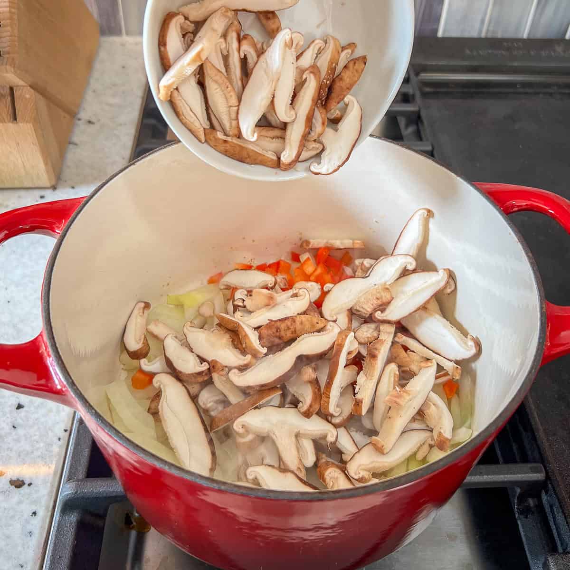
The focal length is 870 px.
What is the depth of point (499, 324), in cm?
46.9
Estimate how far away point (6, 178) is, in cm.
58.7
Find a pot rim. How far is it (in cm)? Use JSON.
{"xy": [288, 493], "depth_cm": 34.8}
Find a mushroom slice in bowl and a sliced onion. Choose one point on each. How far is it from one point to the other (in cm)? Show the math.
Mushroom slice in bowl: at (262, 85), depth: about 45.6 cm
Sliced onion: at (128, 410), depth: about 48.1 cm
Gap across the image: about 18.9 cm
Depth gap = 48.1 - 45.6 = 2.5 cm
Distance = sqrt(gap across the image^2 + depth gap^2) = sqrt(18.9^2 + 2.5^2) = 19.1 cm
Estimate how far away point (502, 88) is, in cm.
67.3
